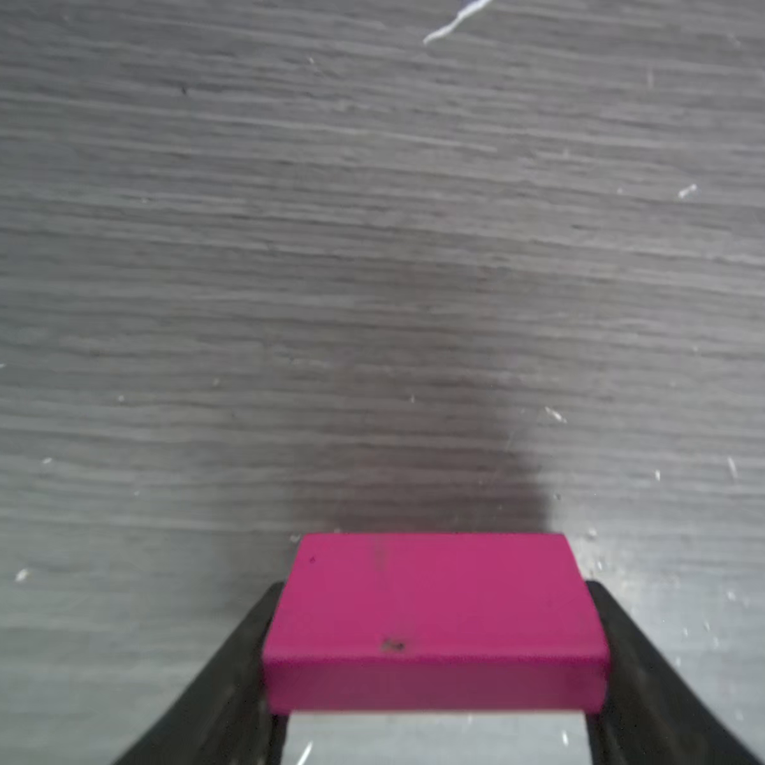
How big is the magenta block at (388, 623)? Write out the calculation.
Real size ≈ 5.6 cm
Edges: (271, 623), (600, 623)
Size in pixels = 600 - 271 = 329 px
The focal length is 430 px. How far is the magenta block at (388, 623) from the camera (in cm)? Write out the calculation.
Distance from the camera = focal length × real size / size in pixels = 430 × 5.6 / 329 = 7.3 cm
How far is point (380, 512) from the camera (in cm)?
10.2
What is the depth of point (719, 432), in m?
0.104
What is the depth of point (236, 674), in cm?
6.7
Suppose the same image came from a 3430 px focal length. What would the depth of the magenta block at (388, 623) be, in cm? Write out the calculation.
Distance from the camera = focal length × real size / size in pixels = 3430 × 5.6 / 329 = 58.4 cm
